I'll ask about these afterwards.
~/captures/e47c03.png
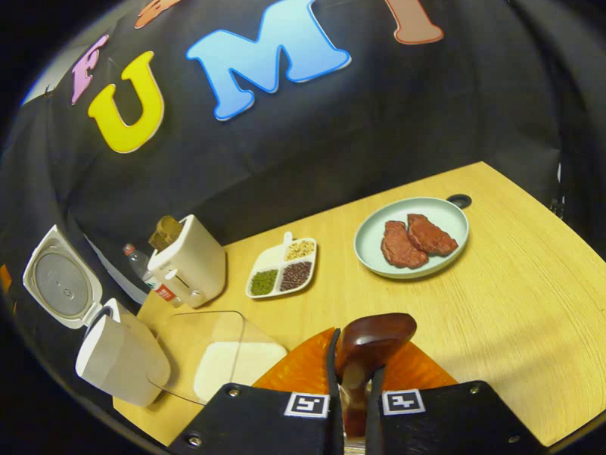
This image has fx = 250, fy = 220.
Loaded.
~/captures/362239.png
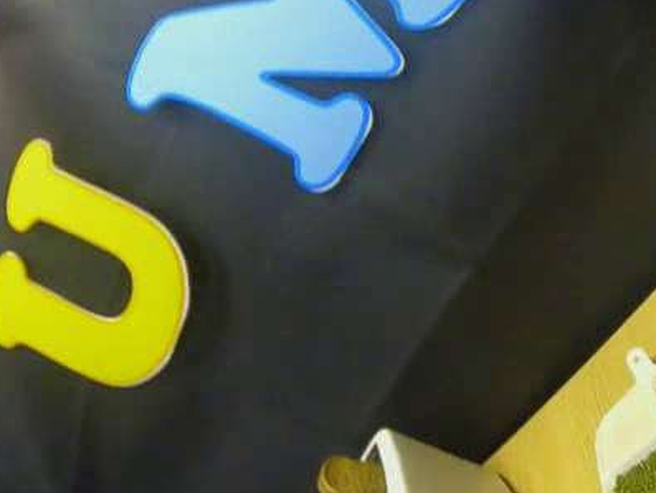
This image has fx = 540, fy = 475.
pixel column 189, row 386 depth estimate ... 67 cm
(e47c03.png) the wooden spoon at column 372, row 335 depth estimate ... 8 cm
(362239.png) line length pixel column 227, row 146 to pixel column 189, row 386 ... 35 cm
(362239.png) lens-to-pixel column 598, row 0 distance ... 42 cm
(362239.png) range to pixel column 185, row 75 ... 55 cm
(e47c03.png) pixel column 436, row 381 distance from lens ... 7 cm
